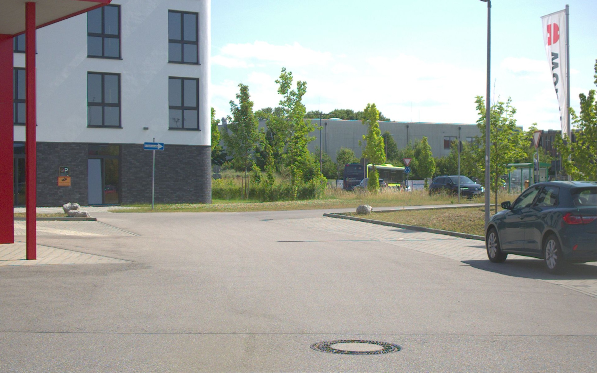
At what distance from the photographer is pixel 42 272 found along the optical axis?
48.2 feet

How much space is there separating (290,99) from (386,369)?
156 feet

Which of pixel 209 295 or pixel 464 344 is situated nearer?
pixel 464 344

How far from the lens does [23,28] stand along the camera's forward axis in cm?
1949

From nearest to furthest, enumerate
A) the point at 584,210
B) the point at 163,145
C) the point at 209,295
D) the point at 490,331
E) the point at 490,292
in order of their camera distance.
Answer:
the point at 490,331
the point at 209,295
the point at 490,292
the point at 584,210
the point at 163,145

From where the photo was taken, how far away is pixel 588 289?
1393 cm

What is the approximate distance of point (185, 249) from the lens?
1969cm

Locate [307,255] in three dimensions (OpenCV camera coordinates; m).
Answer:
(0.19, 1.28, 18.96)

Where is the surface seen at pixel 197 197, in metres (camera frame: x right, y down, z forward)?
(-4.80, 0.70, 51.50)

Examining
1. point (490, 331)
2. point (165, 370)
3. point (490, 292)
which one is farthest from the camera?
point (490, 292)

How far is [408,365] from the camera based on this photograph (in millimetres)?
8301

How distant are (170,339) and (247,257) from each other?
29.3 feet

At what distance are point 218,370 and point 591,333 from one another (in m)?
3.98

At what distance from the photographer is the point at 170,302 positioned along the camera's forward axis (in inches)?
465

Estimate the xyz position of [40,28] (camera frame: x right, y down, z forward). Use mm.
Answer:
(-4053, -2421, 16855)

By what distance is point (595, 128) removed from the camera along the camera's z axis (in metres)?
28.3

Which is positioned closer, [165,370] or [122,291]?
[165,370]

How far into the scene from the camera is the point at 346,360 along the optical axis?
8502 mm

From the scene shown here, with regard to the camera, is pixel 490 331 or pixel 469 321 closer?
pixel 490 331

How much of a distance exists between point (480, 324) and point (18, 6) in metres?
10.0

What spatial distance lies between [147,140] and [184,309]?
39.4m

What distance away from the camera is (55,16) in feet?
59.5

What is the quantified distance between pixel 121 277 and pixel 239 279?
1.61m
